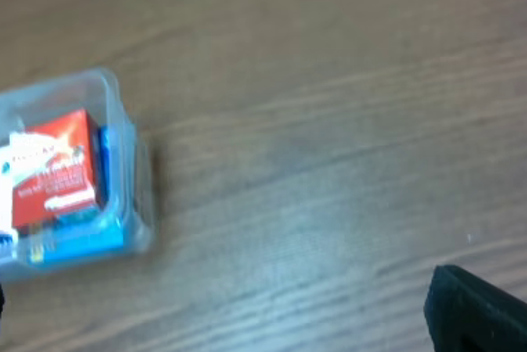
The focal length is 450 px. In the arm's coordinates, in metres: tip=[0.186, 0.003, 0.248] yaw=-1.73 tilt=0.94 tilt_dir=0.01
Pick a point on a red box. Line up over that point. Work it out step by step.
Red box: at (56, 172)
Where the gripper would land: (290, 344)
Offset right in the image ≈ -0.171 m
Offset up in the image ≈ 0.121 m
Image right, in the arm's axes = (cos(yaw), sin(yaw)) = (cos(-1.73), sin(-1.73)) = (-0.159, -0.987)
Image up, in the arm's axes = (-sin(yaw), cos(yaw)) = (0.987, -0.159)
Move = offset right · image right + offset up · image up = -0.171 · (-0.159, -0.987) + 0.121 · (0.987, -0.159) = (0.147, 0.150) m
Goal = tip + move = (0.186, 0.003) + (0.147, 0.150) = (0.333, 0.153) m
Length of the move = √(0.147² + 0.150²) = 0.210 m
Lined up before the move (within 0.02 m)? 0.210 ≥ 0.02, so no
